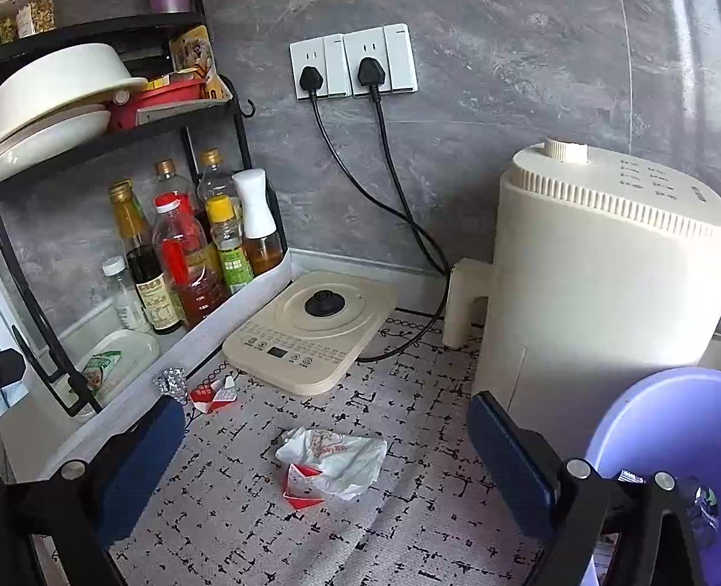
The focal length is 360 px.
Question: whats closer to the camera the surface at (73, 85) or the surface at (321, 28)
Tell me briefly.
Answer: The surface at (73, 85).

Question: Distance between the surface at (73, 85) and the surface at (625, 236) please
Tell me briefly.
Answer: It comes to 45.9 cm.

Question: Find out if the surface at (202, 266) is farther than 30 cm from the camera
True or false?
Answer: True

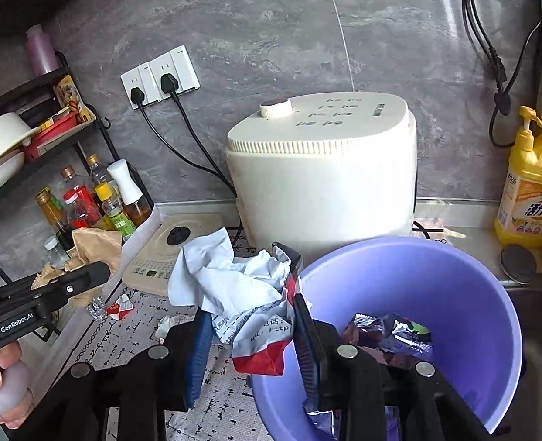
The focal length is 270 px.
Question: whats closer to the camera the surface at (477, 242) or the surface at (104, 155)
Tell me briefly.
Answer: The surface at (477, 242).

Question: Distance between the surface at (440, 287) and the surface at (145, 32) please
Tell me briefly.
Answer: It comes to 58.6 cm.

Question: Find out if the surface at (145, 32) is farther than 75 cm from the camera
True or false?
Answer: False

